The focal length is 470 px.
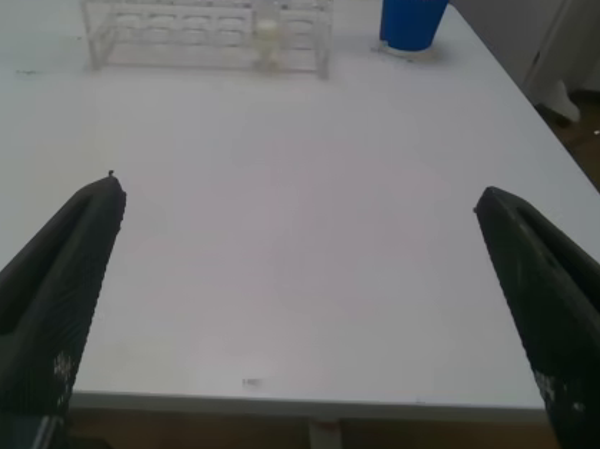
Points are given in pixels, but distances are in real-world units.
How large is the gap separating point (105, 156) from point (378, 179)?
0.21 meters

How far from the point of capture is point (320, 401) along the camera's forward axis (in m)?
0.24

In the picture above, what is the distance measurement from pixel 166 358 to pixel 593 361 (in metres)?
0.21

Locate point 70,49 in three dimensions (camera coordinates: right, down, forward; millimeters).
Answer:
(-247, -189, 478)

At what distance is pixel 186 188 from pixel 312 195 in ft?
0.30

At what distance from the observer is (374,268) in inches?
11.81

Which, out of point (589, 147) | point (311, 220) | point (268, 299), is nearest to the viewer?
point (268, 299)

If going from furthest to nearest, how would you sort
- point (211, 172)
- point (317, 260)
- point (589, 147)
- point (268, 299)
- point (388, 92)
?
point (589, 147) > point (388, 92) > point (211, 172) > point (317, 260) > point (268, 299)

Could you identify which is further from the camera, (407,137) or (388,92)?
(388,92)

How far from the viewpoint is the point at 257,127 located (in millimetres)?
400

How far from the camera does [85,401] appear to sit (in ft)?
0.75

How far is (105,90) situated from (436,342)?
0.36m

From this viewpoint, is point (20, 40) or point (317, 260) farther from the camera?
point (20, 40)

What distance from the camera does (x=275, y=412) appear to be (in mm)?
238

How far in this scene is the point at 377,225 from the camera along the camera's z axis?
328 mm

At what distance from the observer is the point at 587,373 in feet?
0.28

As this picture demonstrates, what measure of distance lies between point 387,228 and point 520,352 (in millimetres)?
110

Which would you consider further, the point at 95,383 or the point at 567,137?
the point at 567,137

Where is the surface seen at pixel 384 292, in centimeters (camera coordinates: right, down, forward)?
(5.0, 4.1, 28.8)

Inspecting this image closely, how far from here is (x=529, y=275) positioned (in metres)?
0.10

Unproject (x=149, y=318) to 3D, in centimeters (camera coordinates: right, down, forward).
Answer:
(-8.5, 5.3, 25.8)

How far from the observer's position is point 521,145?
1.361 ft

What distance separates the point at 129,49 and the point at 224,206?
24.9 cm
